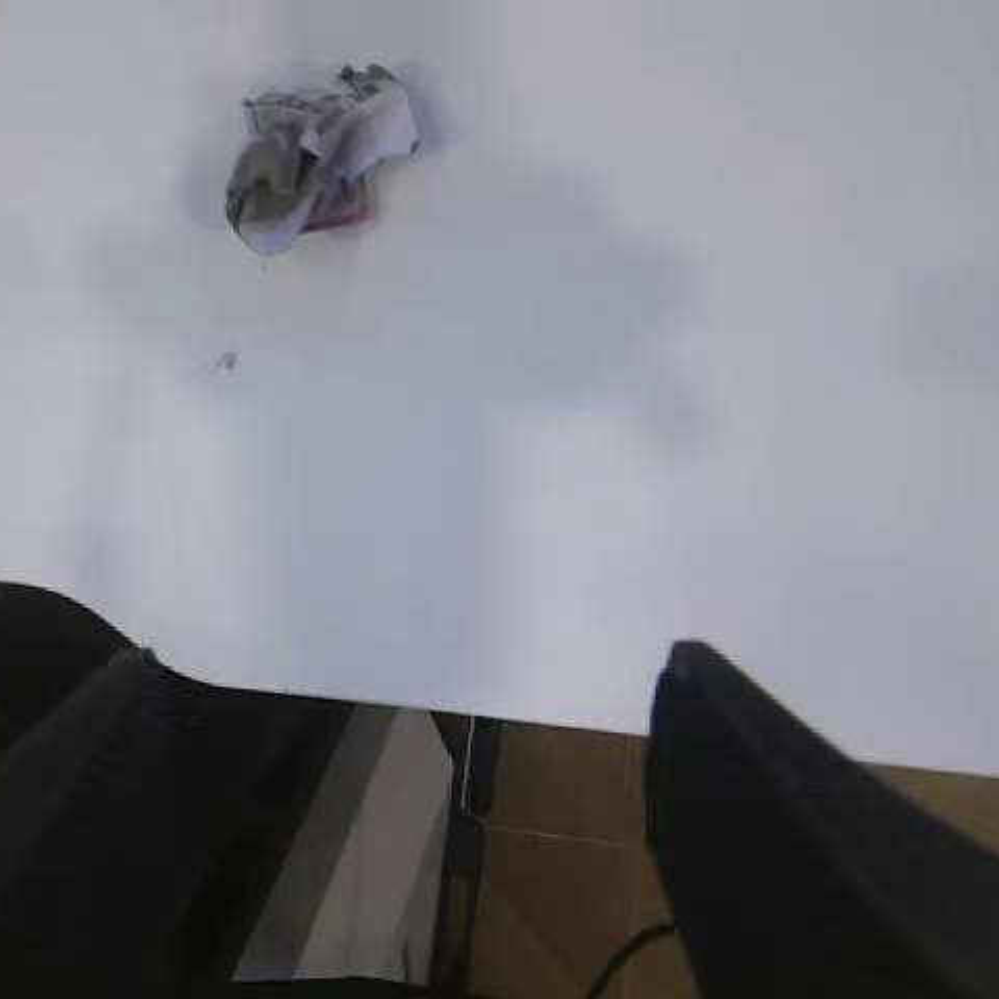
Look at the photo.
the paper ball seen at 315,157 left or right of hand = left
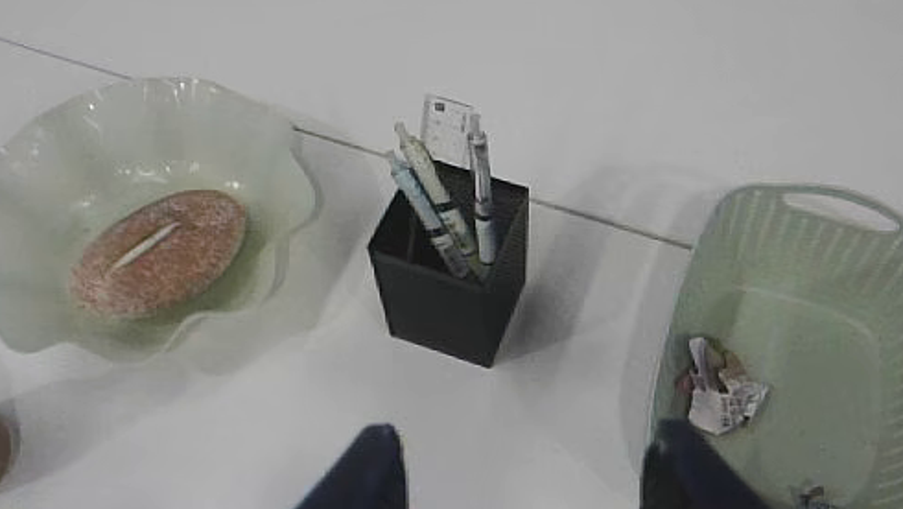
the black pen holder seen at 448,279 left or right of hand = left
